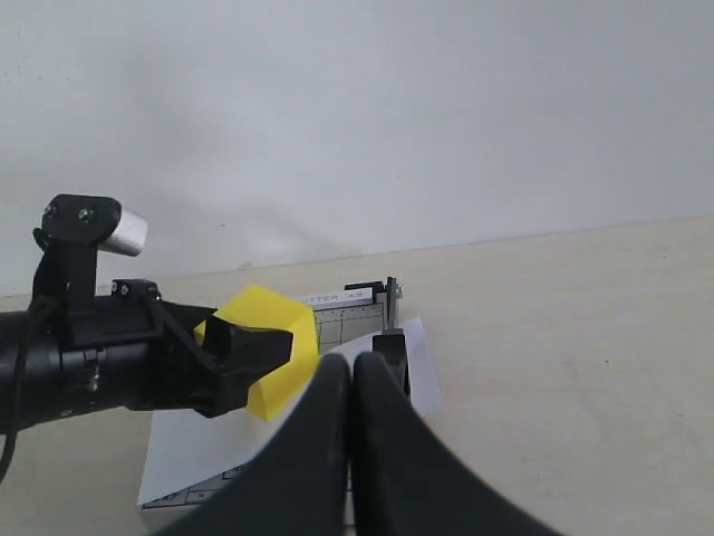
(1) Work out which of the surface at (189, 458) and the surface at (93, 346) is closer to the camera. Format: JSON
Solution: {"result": "surface at (93, 346)"}
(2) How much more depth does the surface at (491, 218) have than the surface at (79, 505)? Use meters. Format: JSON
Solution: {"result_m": 0.22}
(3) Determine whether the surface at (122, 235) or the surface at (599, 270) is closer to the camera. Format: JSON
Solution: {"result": "surface at (122, 235)"}
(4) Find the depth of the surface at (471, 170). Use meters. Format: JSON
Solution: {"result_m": 0.63}
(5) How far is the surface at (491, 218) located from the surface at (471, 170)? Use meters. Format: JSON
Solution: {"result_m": 0.07}
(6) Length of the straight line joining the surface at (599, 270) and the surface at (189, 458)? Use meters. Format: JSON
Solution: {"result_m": 0.44}
